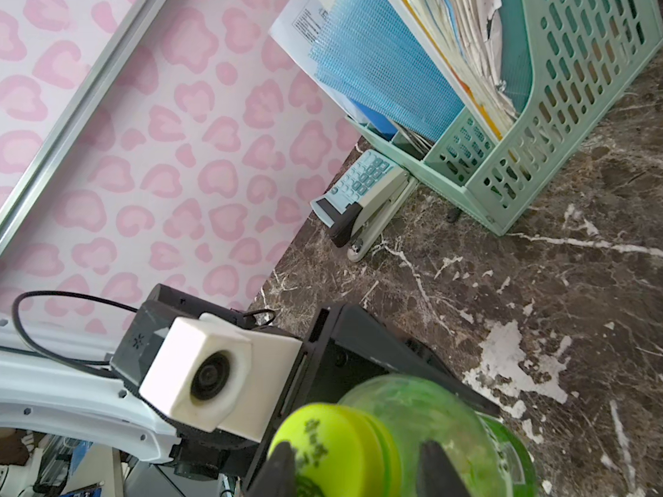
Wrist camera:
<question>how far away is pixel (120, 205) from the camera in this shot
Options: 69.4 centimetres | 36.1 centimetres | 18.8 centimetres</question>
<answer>69.4 centimetres</answer>
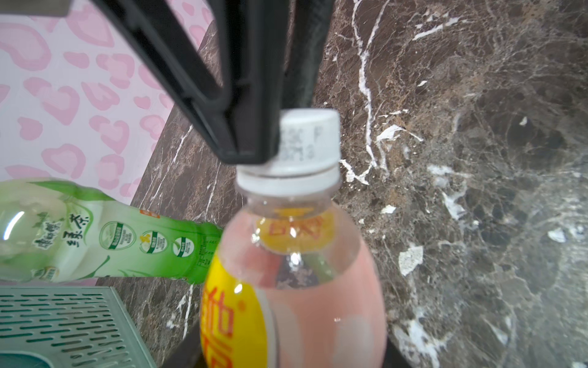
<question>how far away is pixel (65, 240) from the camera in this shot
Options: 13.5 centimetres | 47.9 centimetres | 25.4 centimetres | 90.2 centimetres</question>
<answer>13.5 centimetres</answer>
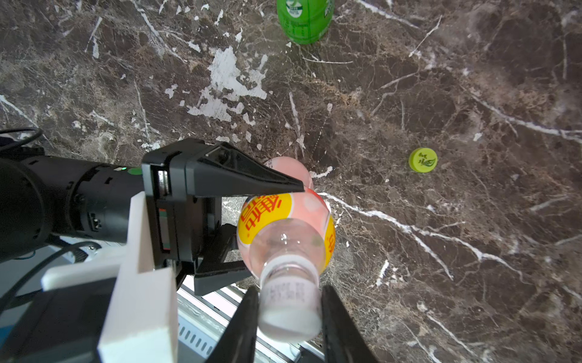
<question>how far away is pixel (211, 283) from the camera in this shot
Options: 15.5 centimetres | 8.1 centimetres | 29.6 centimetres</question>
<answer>15.5 centimetres</answer>
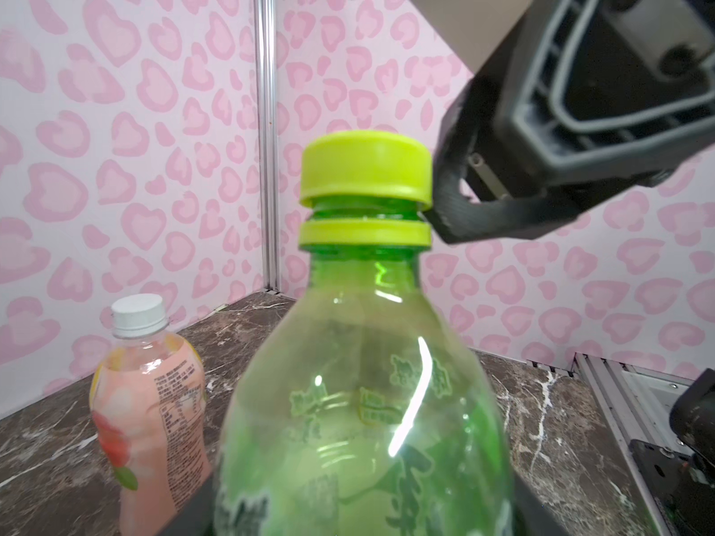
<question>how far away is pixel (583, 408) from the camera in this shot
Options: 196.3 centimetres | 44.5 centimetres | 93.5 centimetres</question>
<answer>44.5 centimetres</answer>
